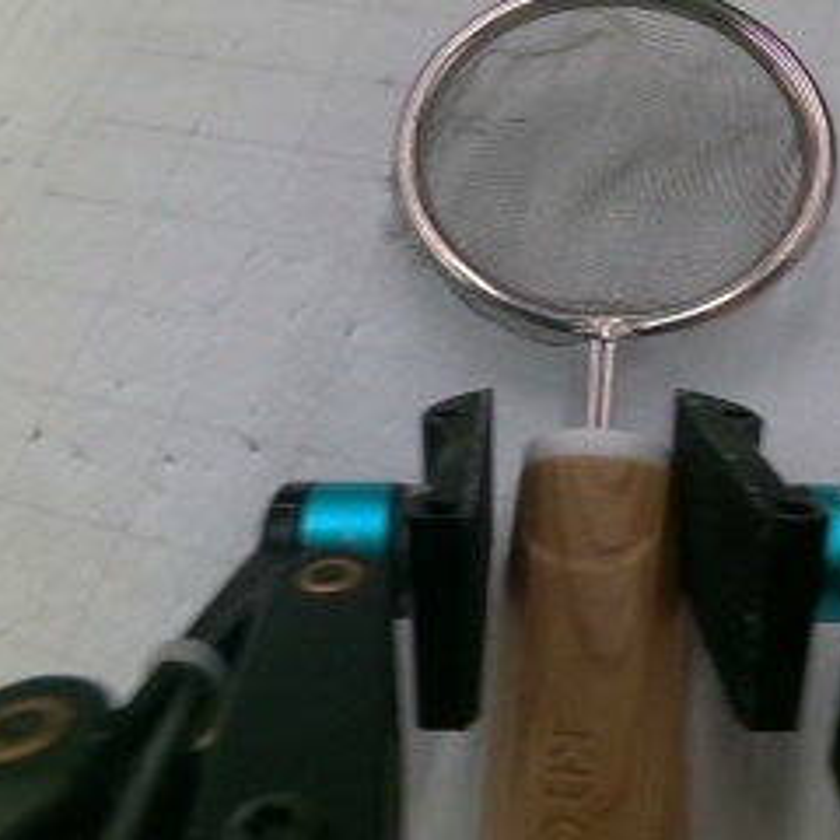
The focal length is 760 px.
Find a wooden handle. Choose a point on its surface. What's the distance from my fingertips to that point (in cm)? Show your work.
Where the fingertips would meet: pixel (576, 470), depth ≈ 11.4 cm
Wooden handle: pixel (586, 778), depth ≈ 7.1 cm
Forward = object depth - fingertip depth = 7.1 - 11.4 = -4.3 cm
Right of the fingertips ≈ -0.3 cm
Down from the fingertips ≈ 2.6 cm
Straight-line distance = sqrt(forward^2 + right^2 + down^2) = sqrt((-4.3)^2 + (-0.3)^2 + 2.6^2) = 5.0 cm
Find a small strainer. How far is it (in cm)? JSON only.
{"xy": [617, 145], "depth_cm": 13.1}
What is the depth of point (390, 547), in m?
0.08
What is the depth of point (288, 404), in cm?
12.7
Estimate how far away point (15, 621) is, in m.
0.12
